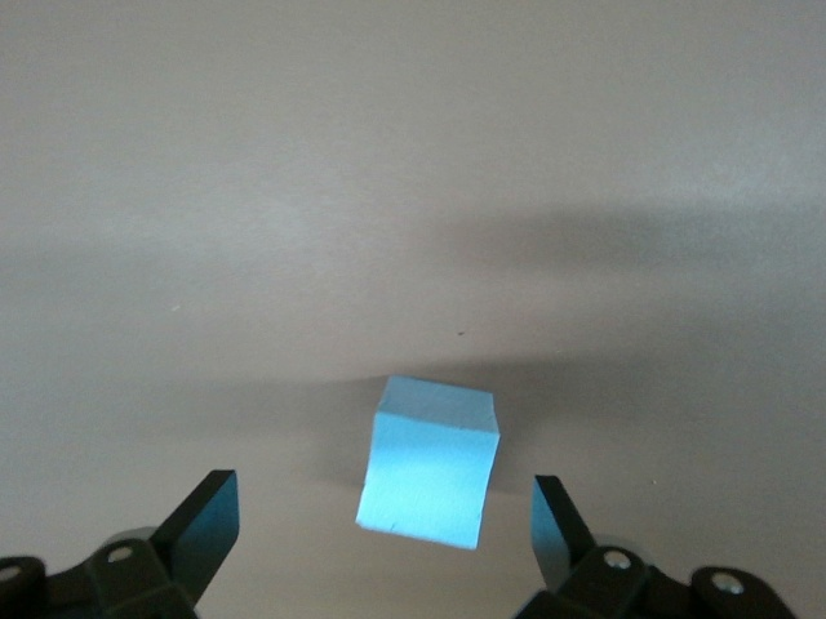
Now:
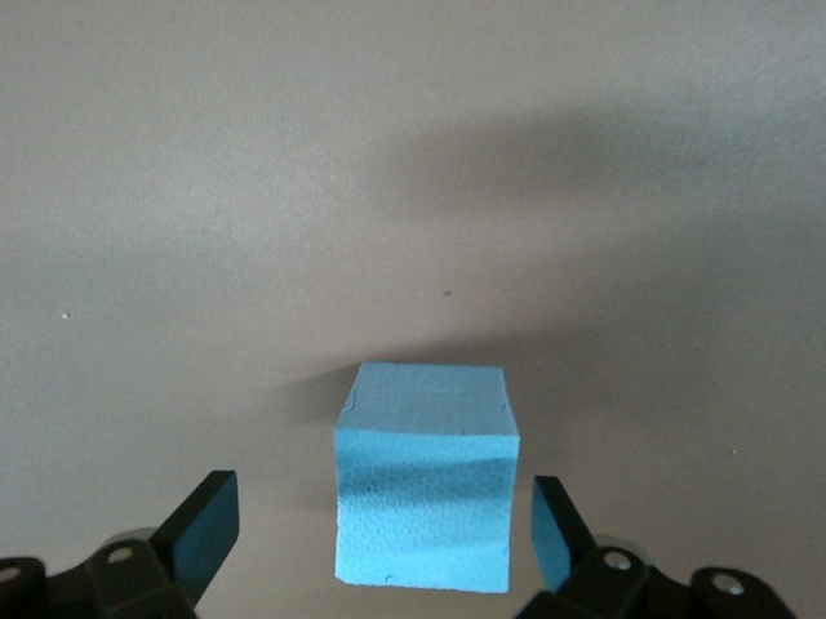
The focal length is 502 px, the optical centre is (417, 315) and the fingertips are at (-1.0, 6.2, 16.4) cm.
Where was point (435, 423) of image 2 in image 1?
[443, 419]
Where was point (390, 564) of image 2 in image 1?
[397, 515]
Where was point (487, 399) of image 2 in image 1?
[480, 409]
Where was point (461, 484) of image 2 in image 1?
[455, 462]
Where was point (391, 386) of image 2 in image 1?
[413, 393]
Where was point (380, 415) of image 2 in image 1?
[406, 409]
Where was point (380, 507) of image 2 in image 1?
[397, 472]
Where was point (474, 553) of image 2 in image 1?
[456, 514]
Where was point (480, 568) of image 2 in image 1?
[459, 525]
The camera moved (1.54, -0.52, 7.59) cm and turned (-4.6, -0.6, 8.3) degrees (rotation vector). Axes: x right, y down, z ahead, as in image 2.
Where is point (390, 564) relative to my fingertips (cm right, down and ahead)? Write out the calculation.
Match in image 1: (397, 515)
Lens distortion: small
Without the rotation = (397, 515) rotated by (4.6, 0.6, -8.3) degrees = (428, 470)
Parallax in y = 470 - 564 = -94 px
Pixels from centre = 470 - 315 = 155 px
Depth = (focal length * move down - pixels from centre * move ahead) / parallax = (502 * (-0.52) - 155 * 7.59) / (-94) = (-261.04 - 1176.45) / (-94) = -1437.49 / (-94) = 15.3 cm
Right of the camera = (x - centre x) * depth / focal length = (390 - 417) * 15.3 / 502 = -0.8 cm
Down from the camera = (y - centre y) * depth / focal length = (564 - 315) * 15.3 / 502 = 7.6 cm
From the fingertips = (right, down, depth) - fingertips = (-0.8, 7.6, 15.3) - (-1.0, 6.2, 16.4) = (0.2, 1.4, -1.1) cm
Between the fingers? maybe
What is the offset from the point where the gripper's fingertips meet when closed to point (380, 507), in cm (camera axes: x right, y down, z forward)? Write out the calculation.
Match in image 1: (397, 472)
Lens distortion: small
Without the rotation = (397, 472) rotated by (4.6, 0.6, -8.3) degrees = (422, 430)
Parallax in y = 430 - 507 = -77 px
Pixels from centre = 430 - 315 = 115 px
Depth = (focal length * move down - pixels from centre * move ahead) / parallax = (502 * (-0.52) - 115 * 7.59) / (-77) = (-261.04 - 872.85) / (-77) = -1133.89 / (-77) = 14.7 cm
Right of the camera = (x - centre x) * depth / focal length = (380 - 417) * 14.7 / 502 = -1.1 cm
Down from the camera = (y - centre y) * depth / focal length = (507 - 315) * 14.7 / 502 = 5.6 cm
From the fingertips = (right, down, depth) - fingertips = (-1.1, 5.6, 14.7) - (-1.0, 6.2, 16.4) = (-0.1, -0.6, -1.7) cm
Between the fingers? yes
